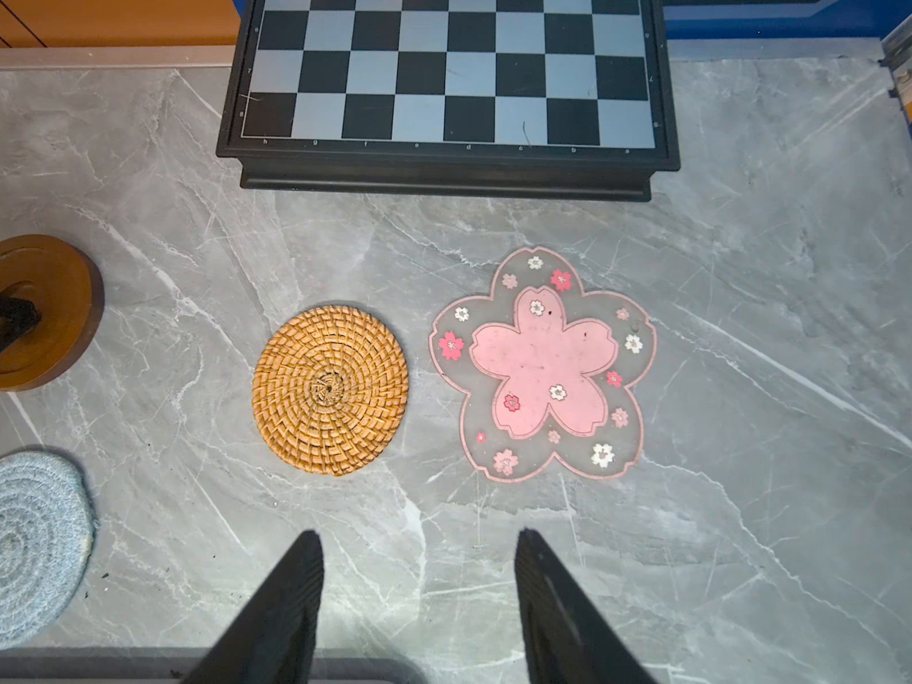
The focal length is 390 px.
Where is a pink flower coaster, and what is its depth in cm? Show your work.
Location: (543, 351)
Endpoints: (539, 247), (546, 464)
Size in pixels = sqrt((546 - 539)**2 + (464 - 247)**2) = 217 px
Real size ~ 14.2 cm
Depth = focal length * real size / size in pixels = 390 * 14.2 / 217 = 25.5 cm
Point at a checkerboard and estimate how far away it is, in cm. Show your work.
Location: (524, 72)
Endpoints: (245, 70), (650, 73)
Size in pixels = sqrt((650 - 245)**2 + (73 - 70)**2) = 405 px
Real size ~ 29.2 cm
Depth = focal length * real size / size in pixels = 390 * 29.2 / 405 = 28.1 cm
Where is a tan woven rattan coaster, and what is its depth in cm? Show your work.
Location: (330, 385)
Endpoints: (260, 359), (400, 421)
Size in pixels = sqrt((400 - 260)**2 + (421 - 359)**2) = 153 px
Real size ~ 10.5 cm
Depth = focal length * real size / size in pixels = 390 * 10.5 / 153 = 26.8 cm
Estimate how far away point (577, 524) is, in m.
0.243
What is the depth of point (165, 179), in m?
0.309
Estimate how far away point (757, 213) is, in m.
0.286
